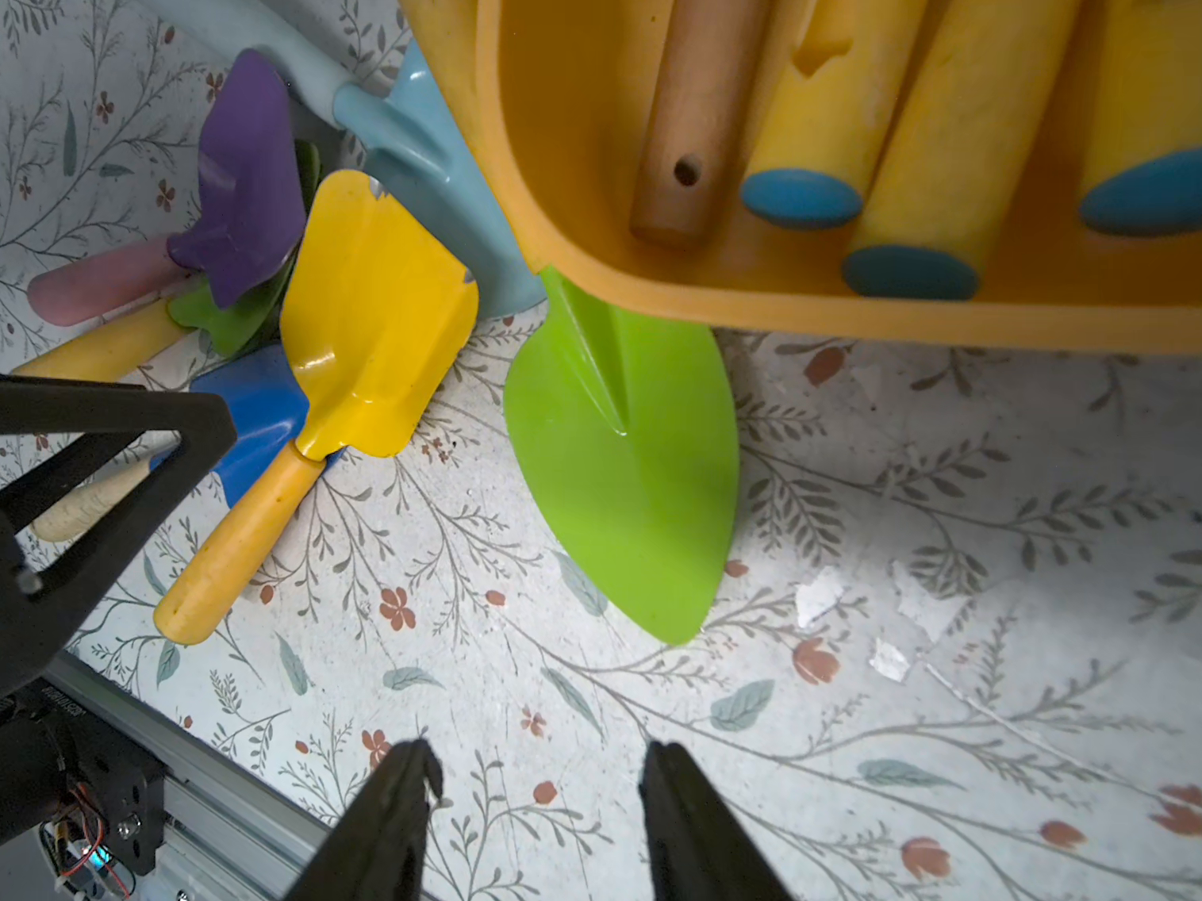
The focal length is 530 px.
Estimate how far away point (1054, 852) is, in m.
0.139
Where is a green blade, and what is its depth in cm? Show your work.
Location: (620, 401)
Opposite edges: (507, 420), (737, 498)
Span in the image = sqrt((737 - 507)^2 + (498 - 420)^2) = 243 px
Actual span ≈ 7.7 cm
Distance = focal length * actual span / span in the image = 530 * 7.7 / 243 = 16.8 cm
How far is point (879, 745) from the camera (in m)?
0.154
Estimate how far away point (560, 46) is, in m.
0.128
